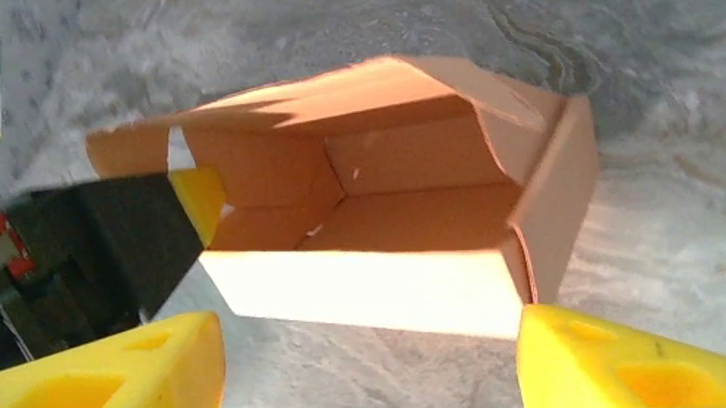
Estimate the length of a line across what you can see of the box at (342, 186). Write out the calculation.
Physical size ≈ 20.7 cm
Edges: (93, 166), (587, 207)
Apparent size = √((587 − 93)² + (207 − 166)²) = 496 px
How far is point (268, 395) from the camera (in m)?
0.316
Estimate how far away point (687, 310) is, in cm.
22.3
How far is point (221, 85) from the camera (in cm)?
45.8
